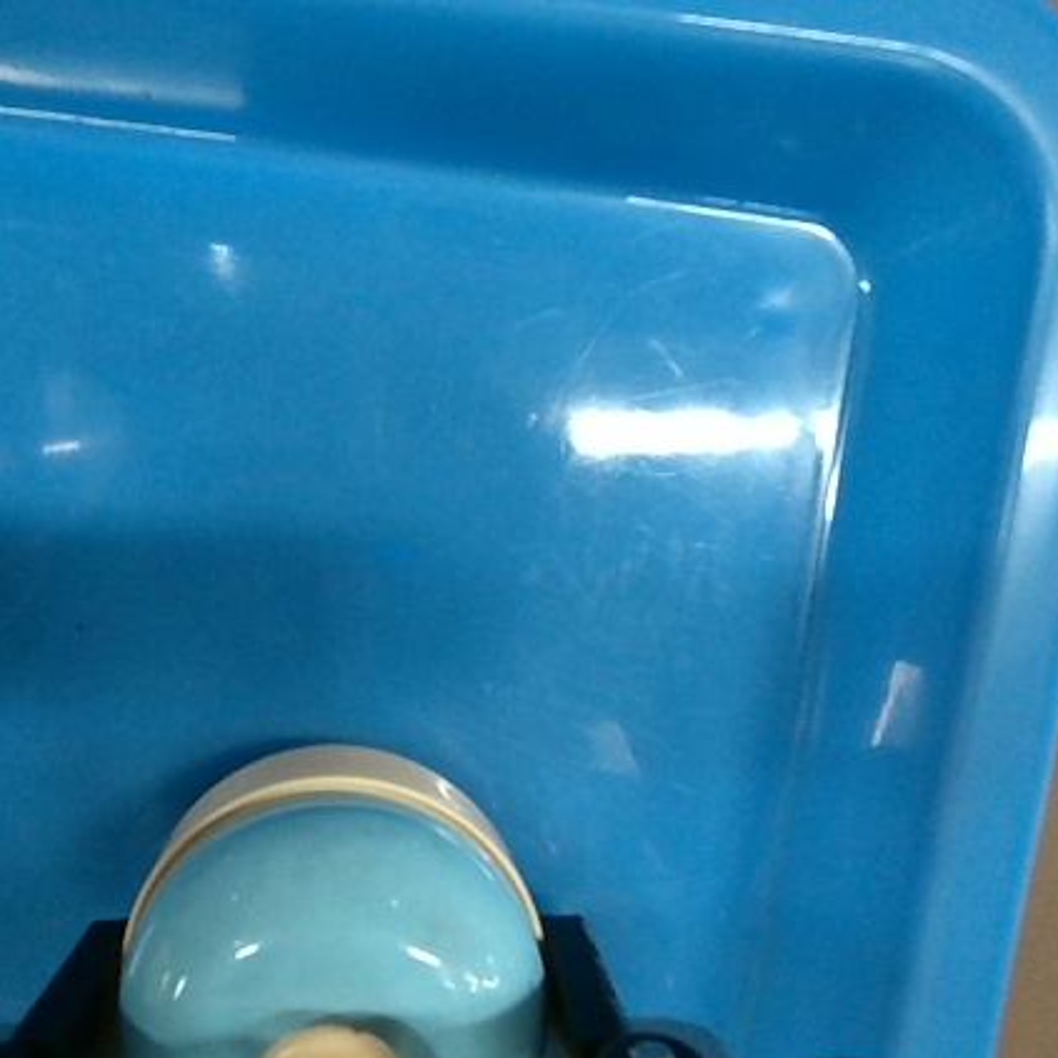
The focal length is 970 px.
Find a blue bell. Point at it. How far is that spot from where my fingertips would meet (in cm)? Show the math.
Where the fingertips would meet: at (337, 956), depth ≈ 16.4 cm
Blue bell: at (333, 989), depth ≈ 11.4 cm
Forward = object depth - fingertip depth = 11.4 - 16.4 = -5.0 cm
Right of the fingertips ≈ 0.3 cm
Down from the fingertips ≈ -1.4 cm
Straight-line distance = √(forward² + right² + down²) = √((-5.0)² + 0.3² + (-1.4)²) = 5.2 cm
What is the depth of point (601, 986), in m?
0.130
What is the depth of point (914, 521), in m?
0.141
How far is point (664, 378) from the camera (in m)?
0.154
